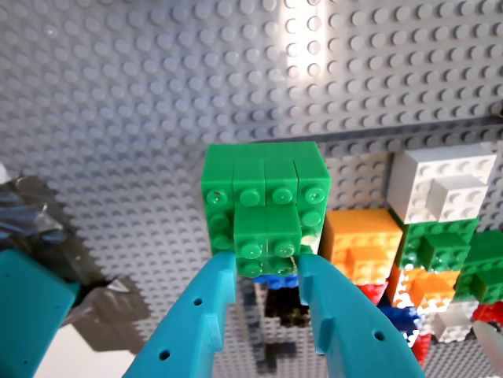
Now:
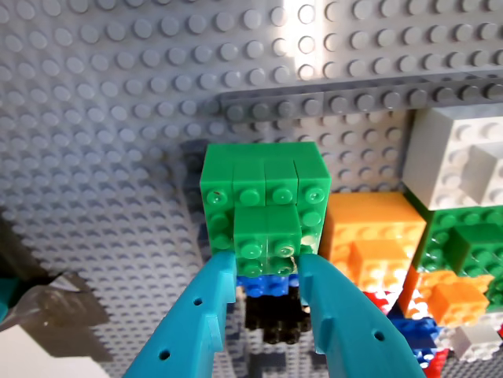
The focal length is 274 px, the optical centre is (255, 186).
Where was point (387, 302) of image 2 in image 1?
[376, 294]
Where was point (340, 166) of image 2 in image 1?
[339, 190]
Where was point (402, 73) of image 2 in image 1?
[383, 125]
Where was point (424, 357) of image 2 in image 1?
[408, 338]
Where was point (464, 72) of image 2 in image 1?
[429, 122]
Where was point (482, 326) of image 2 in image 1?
[456, 313]
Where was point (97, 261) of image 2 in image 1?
[146, 266]
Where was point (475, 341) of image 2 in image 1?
[449, 324]
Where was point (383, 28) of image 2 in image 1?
[369, 96]
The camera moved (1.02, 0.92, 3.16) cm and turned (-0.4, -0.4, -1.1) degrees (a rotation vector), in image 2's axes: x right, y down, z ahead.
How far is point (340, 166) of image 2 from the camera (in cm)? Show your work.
Match in image 1: (339, 190)
Lens distortion: small
With the camera's turn undone = (339, 190) rotated by (0.4, 0.4, 1.1) degrees = (341, 190)
Disparity in y = 190 - 166 = 24 px
Pixels from centre = 190 - 186 = 4 px
Depth = (focal length · move down - pixels from centre · move ahead) / disparity = (274 · 0.92 - 4 · 3.16) / 24 = (252.08 - 12.64) / 24 = 239.44 / 24 = 10.0 cm
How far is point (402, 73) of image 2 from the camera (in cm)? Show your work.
Match in image 1: (383, 125)
Lens distortion: small
With the camera's turn undone = (383, 125) rotated by (0.4, 0.4, 1.1) degrees = (387, 125)
Disparity in y = 125 - 73 = 52 px
Pixels from centre = 125 - 186 = -61 px
Depth = (focal length · move down - pixels from centre · move ahead) / disparity = (274 · 0.92 - (-61) · 3.16) / 52 = (252.08 - (-192.76)) / 52 = 444.84 / 52 = 8.6 cm
